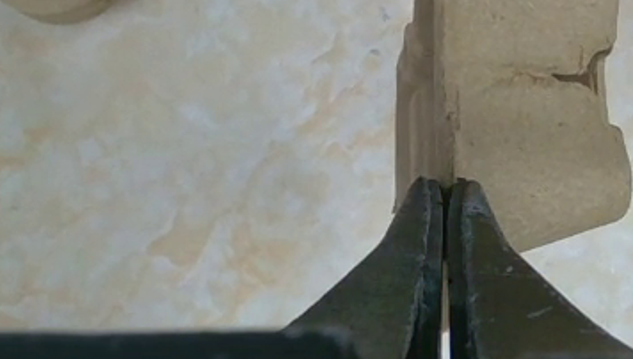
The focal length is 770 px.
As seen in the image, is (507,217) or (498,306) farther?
(507,217)

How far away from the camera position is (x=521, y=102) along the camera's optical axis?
157mm

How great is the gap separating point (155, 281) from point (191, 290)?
0.022m

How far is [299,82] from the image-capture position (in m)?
0.496

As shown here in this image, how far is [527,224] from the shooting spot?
0.511 feet

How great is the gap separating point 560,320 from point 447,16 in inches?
3.35

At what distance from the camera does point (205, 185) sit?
19.54 inches

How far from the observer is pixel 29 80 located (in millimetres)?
504

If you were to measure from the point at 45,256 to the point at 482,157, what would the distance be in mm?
401

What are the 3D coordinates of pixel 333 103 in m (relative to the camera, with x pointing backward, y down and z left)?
(-0.494, -0.049, -0.012)

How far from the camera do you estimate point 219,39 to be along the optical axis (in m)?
0.499

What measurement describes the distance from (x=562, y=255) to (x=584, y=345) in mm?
431

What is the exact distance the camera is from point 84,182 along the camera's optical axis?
500 mm

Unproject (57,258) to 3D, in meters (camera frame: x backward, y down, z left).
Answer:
(-0.499, 0.046, 0.151)

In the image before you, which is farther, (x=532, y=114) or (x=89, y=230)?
(x=89, y=230)

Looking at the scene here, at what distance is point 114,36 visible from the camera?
50.2cm

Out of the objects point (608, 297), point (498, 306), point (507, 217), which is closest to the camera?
point (498, 306)

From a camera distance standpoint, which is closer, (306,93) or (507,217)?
(507,217)

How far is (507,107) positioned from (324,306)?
0.082 meters

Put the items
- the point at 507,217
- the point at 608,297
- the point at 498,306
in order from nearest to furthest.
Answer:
the point at 498,306 < the point at 507,217 < the point at 608,297

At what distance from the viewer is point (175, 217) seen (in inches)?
19.55

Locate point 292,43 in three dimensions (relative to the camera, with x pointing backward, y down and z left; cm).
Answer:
(-49.7, -8.8, 1.4)
